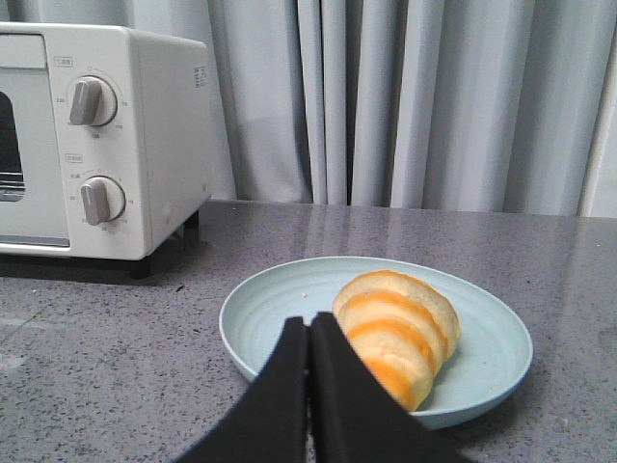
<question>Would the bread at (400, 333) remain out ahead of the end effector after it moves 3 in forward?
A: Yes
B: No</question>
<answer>A</answer>
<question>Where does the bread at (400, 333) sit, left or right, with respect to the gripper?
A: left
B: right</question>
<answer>B</answer>
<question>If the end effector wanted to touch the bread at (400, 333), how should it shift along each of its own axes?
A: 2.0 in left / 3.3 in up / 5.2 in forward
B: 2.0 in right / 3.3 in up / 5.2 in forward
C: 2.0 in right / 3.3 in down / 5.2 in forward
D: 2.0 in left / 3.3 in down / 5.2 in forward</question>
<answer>C</answer>
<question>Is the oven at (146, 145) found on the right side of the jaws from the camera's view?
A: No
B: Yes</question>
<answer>A</answer>
